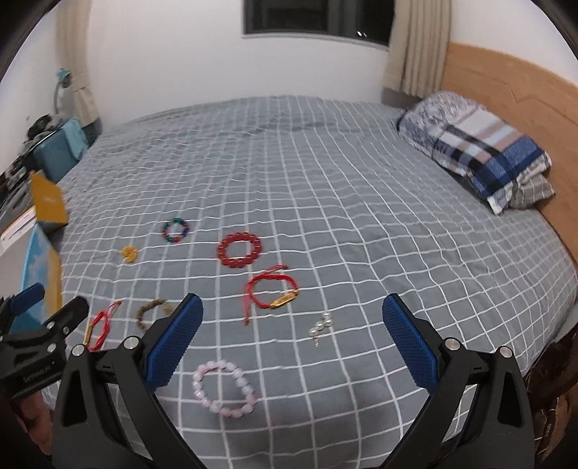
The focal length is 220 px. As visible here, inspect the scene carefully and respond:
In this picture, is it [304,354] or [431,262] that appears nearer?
[304,354]

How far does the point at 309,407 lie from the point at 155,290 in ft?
0.881

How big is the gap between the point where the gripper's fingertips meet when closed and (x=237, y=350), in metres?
0.166

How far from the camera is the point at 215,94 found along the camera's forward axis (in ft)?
3.117

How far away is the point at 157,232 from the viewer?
1.225 ft

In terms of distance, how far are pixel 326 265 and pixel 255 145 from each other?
21.62 inches

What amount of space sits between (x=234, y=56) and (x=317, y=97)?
0.497m

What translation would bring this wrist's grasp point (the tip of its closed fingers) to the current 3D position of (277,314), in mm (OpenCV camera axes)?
(-24, 67, 149)

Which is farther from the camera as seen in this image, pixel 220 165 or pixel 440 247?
pixel 220 165

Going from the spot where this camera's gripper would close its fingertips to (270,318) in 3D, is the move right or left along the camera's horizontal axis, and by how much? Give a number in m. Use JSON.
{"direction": "left", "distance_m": 0.033}

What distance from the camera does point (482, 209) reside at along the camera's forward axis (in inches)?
17.71

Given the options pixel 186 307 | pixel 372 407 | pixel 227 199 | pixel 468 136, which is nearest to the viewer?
pixel 186 307

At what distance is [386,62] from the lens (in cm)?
89.5

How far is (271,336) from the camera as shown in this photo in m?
0.255

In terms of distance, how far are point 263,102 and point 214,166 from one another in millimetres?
547

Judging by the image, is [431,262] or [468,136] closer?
[431,262]

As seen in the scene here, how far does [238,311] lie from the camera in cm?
27.8

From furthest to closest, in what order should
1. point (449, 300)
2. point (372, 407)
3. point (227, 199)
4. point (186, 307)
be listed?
point (227, 199) > point (449, 300) > point (372, 407) > point (186, 307)

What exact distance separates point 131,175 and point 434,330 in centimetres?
82.8

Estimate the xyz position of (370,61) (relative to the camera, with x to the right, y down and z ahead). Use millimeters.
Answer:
(412, -955, 898)

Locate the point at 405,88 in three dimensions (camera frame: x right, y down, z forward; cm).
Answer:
(58.4, -77.5, 88.4)

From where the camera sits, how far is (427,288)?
0.985 feet

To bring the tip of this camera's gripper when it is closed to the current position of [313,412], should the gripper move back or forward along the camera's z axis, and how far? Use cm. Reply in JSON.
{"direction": "forward", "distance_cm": 5.3}

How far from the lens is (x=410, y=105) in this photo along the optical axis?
1.084 m

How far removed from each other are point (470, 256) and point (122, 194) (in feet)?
2.840

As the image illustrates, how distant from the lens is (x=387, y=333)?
256mm

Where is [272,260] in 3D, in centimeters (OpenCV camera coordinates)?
(-3.5, 3.9, 34.3)
